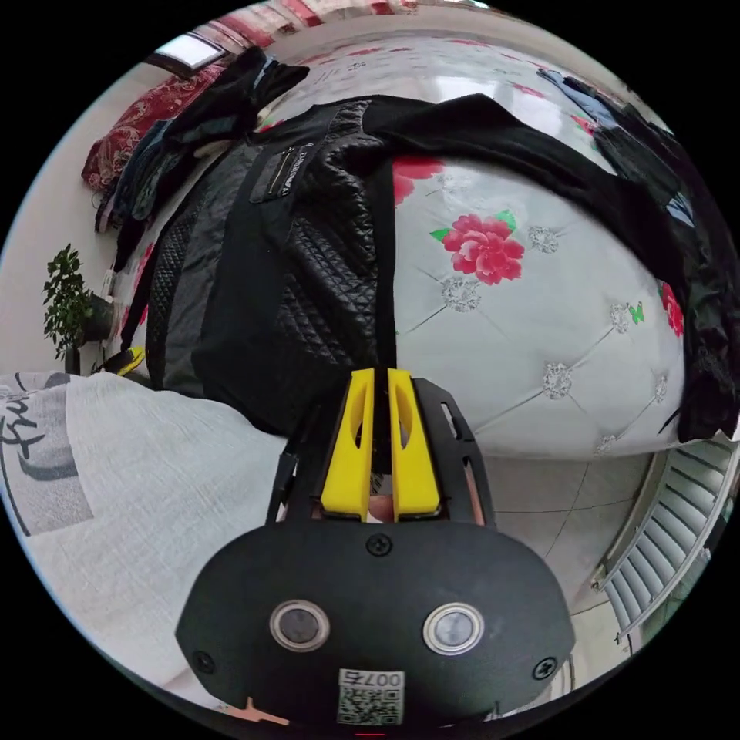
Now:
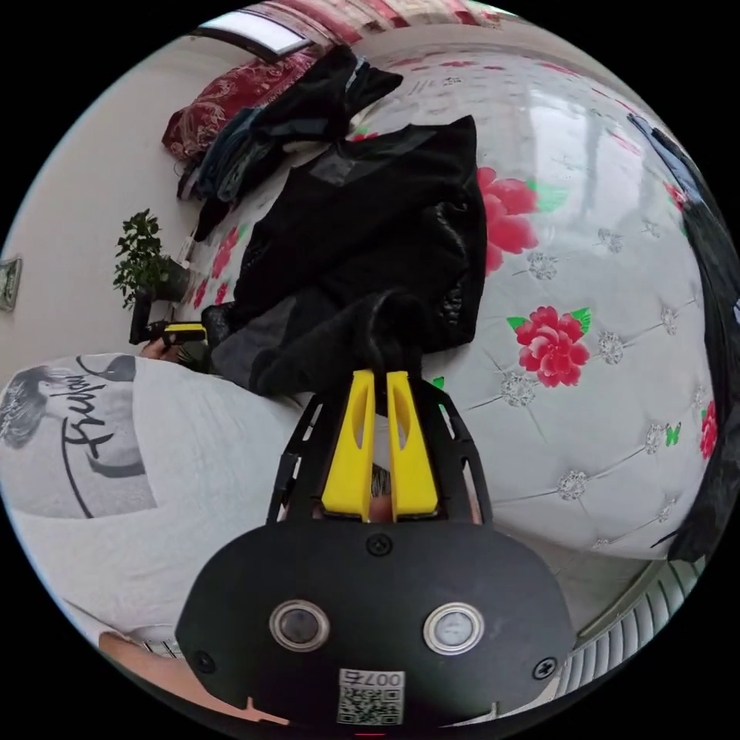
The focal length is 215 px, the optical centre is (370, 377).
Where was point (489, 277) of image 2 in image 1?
[403, 202]
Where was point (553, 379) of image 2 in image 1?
[494, 277]
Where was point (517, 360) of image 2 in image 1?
[451, 267]
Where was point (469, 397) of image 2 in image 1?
[411, 316]
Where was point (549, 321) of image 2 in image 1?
[474, 225]
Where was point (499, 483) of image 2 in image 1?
[476, 401]
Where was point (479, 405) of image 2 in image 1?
[425, 320]
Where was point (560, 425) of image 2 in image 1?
[518, 320]
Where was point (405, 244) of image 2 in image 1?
[314, 194]
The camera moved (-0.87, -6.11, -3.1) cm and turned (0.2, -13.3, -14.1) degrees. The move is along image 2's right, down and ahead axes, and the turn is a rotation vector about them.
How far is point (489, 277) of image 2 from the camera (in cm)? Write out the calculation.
In image 1: (403, 202)
Lens distortion: too large to triangulate
Depth ≈ 20.6 cm
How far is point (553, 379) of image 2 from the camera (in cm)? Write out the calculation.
In image 1: (494, 277)
Lens distortion: too large to triangulate
Depth ≈ 17.0 cm
